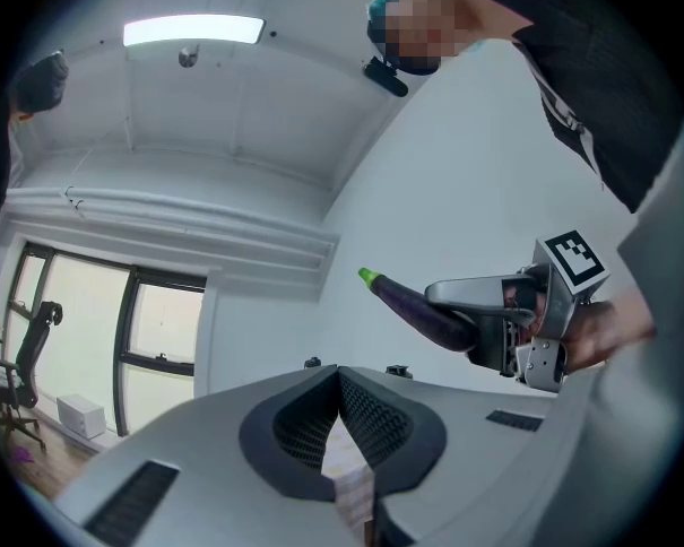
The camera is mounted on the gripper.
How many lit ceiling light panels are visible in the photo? One light panel
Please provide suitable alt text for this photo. A wide-angle view from a gripper shows a person using another gripper to hold a purple eggplant in a white room.
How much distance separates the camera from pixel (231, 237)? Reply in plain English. The depth is 1.3 metres.
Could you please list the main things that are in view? In view are a vegetable held in a gripper, a person, a black-and-white marker, windows, an office chair, a white box, and a ceiling light.
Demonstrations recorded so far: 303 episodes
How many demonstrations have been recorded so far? A total of 303 episodes have been recorded so far.
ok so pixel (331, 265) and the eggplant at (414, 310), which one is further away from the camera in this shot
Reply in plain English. It would be pixel (331, 265).
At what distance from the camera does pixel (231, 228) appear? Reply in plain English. Close to 1.2 metres.
